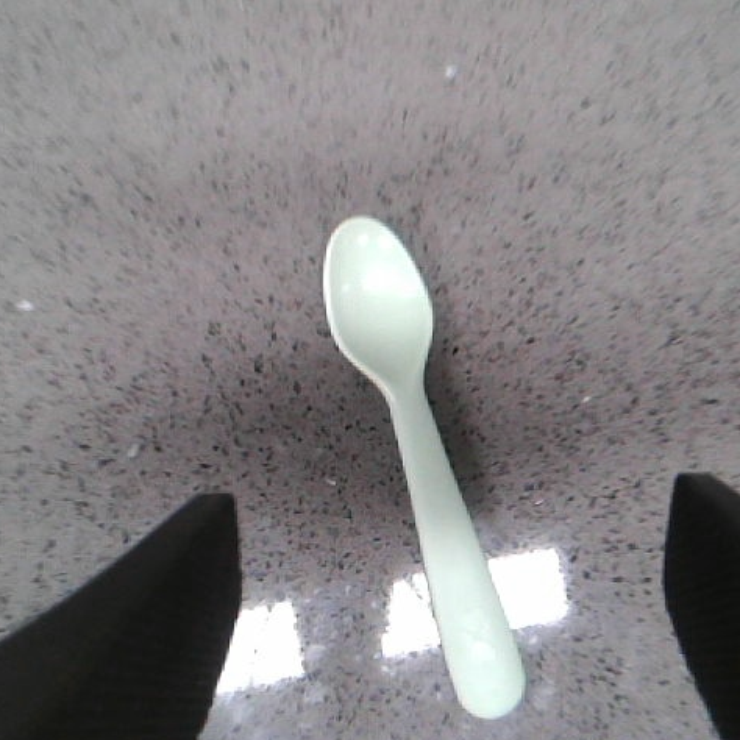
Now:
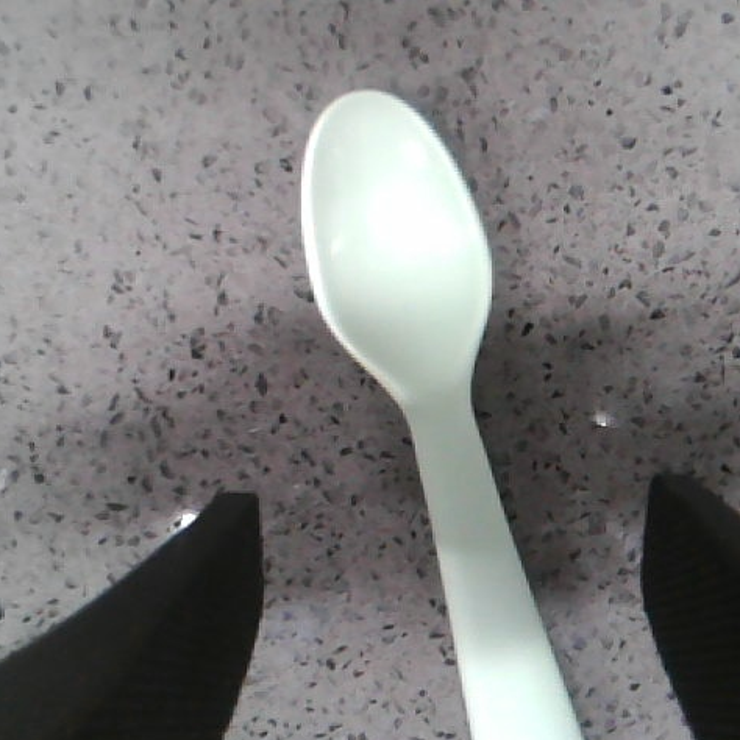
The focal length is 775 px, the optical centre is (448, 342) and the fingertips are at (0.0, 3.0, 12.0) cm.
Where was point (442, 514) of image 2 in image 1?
[409, 456]
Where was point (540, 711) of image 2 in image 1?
[475, 583]
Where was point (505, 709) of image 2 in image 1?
[452, 583]
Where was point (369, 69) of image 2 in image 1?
[359, 208]
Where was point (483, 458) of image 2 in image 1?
[433, 424]
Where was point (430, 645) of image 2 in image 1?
[404, 550]
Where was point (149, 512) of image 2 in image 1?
[226, 468]
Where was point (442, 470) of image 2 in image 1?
[408, 432]
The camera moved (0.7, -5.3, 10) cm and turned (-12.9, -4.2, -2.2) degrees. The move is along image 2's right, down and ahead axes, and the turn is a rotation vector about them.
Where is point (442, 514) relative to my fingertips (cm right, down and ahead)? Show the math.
Same point in image 1: (409, 456)
Lens distortion: small
Corrected for the turn = (409, 456) rotated by (12.9, 4.2, 2.2) degrees = (465, 280)
Disparity in y = 280 - 514 = -234 px
Pixels from centre = 280 - 342 = -62 px
Depth = (focal length · move down - pixels from centre · move ahead) / disparity = (775 · (-5.3) - (-62) · 10) / (-234) = (-4107.5 - (-620)) / (-234) = -3487.5 / (-234) = 14.9 cm
Right of the camera = (x - centre x) · depth / focal length = (442 - 448) · 14.9 / 775 = -0.1 cm
Down from the camera = (y - centre y) · depth / focal length = (514 - 342) · 14.9 / 775 = 3.3 cm
Offset = (right, down, depth) - fingertips = (-0.1, 3.3, 14.9) - (0.0, 3.0, 12.0) = (-0.1, 0.3, 2.9) cm
Is that point where the fingertips would close? no
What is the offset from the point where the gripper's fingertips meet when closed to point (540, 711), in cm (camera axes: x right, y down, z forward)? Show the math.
Same point in image 1: (475, 583)
Lens distortion: small
Corrected for the turn = (475, 583) rotated by (12.9, 4.2, 2.2) degrees = (524, 404)
Disparity in y = 404 - 711 = -307 px
Pixels from centre = 404 - 342 = 62 px
Depth = (focal length · move down - pixels from centre · move ahead) / disparity = (775 · (-5.3) - 62 · 10) / (-307) = (-4107.5 - 620) / (-307) = -4727.5 / (-307) = 15.4 cm
Right of the camera = (x - centre x) · depth / focal length = (540 - 448) · 15.4 / 775 = 1.8 cm
Down from the camera = (y - centre y) · depth / focal length = (711 - 342) · 15.4 / 775 = 7.3 cm
Offset = (right, down, depth) - fingertips = (1.8, 7.3, 15.4) - (0.0, 3.0, 12.0) = (1.8, 4.3, 3.4) cm
Is that point where the fingertips would close? no
